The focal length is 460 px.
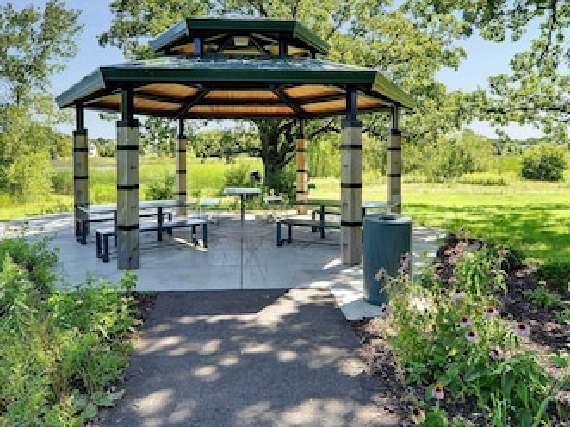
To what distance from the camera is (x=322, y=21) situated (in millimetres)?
13760

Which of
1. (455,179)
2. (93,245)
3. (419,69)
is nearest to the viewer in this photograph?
(93,245)

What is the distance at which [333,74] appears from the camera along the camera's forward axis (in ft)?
19.6

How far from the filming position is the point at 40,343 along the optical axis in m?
3.55

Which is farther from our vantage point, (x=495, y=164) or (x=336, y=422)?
(x=495, y=164)

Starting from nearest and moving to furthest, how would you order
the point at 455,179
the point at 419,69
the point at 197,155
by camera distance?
the point at 419,69 < the point at 197,155 < the point at 455,179

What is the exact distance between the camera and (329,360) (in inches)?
161

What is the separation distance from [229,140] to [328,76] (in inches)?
430

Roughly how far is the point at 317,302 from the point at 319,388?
1.91 m

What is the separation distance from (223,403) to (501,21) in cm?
1096

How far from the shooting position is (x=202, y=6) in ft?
45.4

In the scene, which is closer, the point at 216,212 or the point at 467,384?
the point at 467,384

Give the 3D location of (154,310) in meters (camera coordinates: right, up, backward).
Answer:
(-1.45, -1.04, -5.19)

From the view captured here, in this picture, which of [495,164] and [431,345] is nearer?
[431,345]

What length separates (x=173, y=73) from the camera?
5588 mm

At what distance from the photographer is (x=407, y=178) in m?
27.4

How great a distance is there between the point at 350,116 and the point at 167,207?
16.5 feet

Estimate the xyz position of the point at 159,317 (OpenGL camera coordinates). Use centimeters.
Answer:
(-134, -107, -500)

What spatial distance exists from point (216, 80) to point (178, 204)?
4785mm

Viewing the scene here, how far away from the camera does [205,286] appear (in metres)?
6.06

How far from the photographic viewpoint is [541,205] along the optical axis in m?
14.7

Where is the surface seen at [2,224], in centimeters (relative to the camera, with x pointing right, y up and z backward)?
(-687, -21, -1114)

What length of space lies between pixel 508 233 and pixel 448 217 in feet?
8.22
